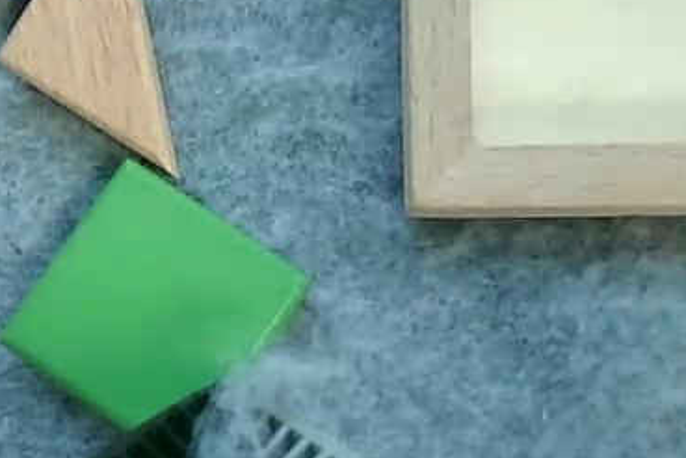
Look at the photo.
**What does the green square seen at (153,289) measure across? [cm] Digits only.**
3.3

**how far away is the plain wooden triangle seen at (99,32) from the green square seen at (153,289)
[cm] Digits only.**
4.2

